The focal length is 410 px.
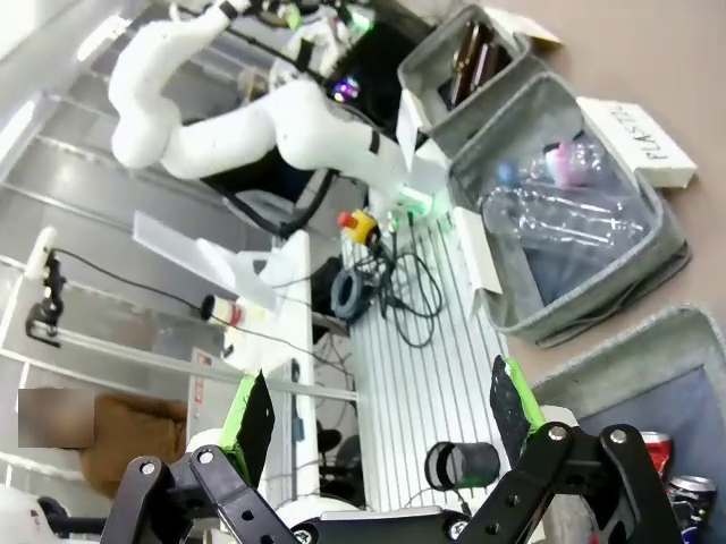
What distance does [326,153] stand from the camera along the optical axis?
2.581ft

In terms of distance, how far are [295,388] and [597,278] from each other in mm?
696

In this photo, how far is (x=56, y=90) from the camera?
102.29 inches

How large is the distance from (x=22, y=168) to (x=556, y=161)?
11.195 feet

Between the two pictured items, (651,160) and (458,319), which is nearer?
(651,160)

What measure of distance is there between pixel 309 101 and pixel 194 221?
278.8cm

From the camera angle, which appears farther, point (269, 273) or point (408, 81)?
point (269, 273)

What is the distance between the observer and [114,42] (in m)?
3.362

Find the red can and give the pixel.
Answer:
(656, 445)

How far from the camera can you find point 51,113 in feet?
8.356

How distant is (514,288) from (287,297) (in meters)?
0.741

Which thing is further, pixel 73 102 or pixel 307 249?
pixel 73 102

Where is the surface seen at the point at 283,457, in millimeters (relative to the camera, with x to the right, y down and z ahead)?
(-193, 421, 914)

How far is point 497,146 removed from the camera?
21.34 inches

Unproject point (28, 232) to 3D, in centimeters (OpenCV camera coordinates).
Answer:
(-235.4, -33.9, 220.9)

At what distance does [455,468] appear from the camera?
23.26 inches

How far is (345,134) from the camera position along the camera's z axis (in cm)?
79.2

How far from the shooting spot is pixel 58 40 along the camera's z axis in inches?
86.48
